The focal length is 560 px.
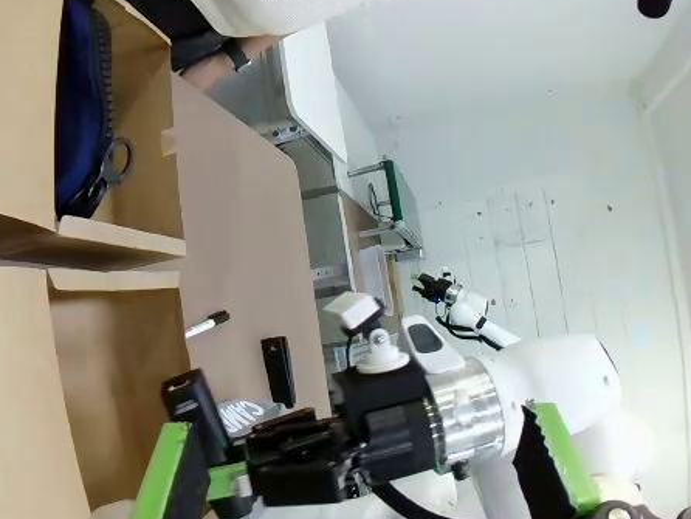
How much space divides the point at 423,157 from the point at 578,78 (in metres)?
1.111

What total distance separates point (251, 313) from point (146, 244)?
0.438m

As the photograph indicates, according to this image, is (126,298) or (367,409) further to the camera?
(126,298)

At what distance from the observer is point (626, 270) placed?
3073 mm

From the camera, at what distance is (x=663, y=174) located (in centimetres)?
298.8

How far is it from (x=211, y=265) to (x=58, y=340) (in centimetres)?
33.4

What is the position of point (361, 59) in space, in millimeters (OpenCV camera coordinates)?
(90, -1075, 2894)

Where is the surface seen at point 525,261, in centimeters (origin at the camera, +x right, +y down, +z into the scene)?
(109.0, 0.4, 328.0)

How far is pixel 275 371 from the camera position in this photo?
0.906 meters

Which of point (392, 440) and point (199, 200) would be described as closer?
point (392, 440)

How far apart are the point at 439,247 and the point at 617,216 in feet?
3.707

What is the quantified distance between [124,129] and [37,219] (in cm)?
25.3

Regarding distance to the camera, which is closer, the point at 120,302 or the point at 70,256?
the point at 70,256

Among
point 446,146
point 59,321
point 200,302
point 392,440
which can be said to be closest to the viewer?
point 392,440

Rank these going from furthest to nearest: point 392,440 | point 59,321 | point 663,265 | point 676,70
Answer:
point 663,265 → point 676,70 → point 59,321 → point 392,440

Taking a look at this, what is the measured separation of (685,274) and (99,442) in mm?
3240

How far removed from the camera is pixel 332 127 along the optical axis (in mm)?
1829

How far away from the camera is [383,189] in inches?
97.01

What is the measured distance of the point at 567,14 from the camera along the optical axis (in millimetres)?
2497

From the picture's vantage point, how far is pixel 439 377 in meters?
0.415

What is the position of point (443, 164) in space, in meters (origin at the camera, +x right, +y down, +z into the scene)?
(0.625, -0.603, 3.507)

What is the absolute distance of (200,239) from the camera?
74.8cm

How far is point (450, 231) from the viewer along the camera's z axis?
3.449m
